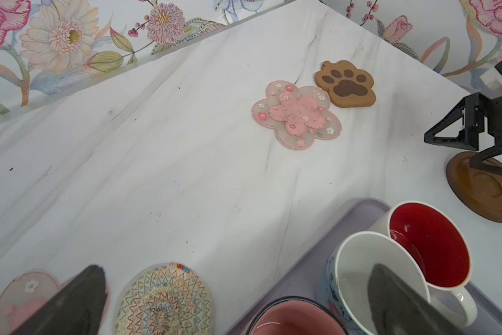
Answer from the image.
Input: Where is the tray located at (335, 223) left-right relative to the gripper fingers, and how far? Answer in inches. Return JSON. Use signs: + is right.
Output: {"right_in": 5.3}
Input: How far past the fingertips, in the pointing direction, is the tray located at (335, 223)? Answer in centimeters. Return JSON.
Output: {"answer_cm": 20.7}
